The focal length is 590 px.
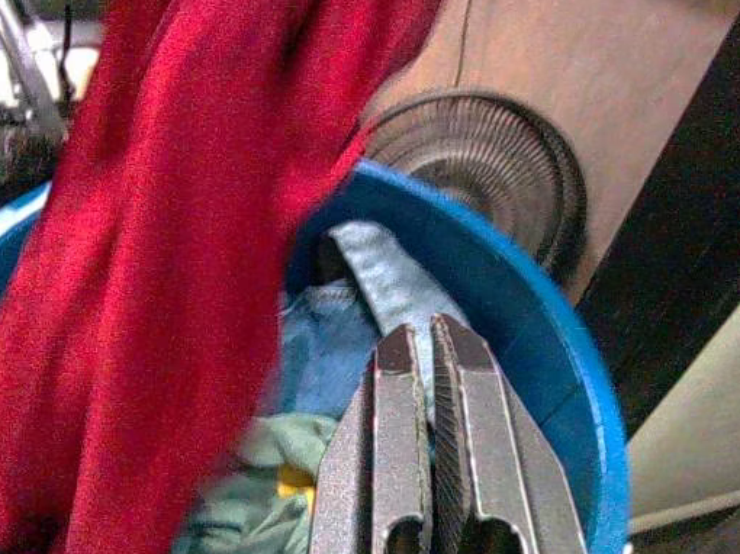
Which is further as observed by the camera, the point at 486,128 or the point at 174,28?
the point at 486,128

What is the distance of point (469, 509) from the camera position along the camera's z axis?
7.0cm

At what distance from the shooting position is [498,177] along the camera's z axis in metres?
0.74

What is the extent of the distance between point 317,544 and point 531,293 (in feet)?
0.88

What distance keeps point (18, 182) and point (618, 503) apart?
330 mm

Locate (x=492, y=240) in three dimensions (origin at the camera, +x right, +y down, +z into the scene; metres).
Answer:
(0.071, -0.022, 0.347)

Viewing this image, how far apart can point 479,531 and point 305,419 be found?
0.24m

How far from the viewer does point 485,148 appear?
0.73m

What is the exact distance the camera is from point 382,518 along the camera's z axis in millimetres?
70

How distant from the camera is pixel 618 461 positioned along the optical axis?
26.4cm

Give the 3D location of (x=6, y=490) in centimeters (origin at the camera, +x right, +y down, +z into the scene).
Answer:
(-12.8, 7.6, 20.5)

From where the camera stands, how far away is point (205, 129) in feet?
0.46

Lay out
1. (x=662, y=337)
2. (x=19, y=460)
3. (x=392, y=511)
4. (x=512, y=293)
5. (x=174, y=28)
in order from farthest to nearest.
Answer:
(x=662, y=337), (x=512, y=293), (x=19, y=460), (x=174, y=28), (x=392, y=511)

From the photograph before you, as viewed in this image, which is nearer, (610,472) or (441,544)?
(441,544)

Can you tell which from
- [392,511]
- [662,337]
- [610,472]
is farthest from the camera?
[662,337]

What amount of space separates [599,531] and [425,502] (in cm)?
20.3

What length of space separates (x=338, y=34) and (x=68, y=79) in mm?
236

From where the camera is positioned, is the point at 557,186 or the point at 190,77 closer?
the point at 190,77

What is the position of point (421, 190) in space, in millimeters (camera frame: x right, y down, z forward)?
(32, -54, 373)

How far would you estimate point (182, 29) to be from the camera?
0.13 meters

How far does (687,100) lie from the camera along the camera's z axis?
610 millimetres

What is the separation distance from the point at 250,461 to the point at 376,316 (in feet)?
0.35

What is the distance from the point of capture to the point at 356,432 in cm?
8.3
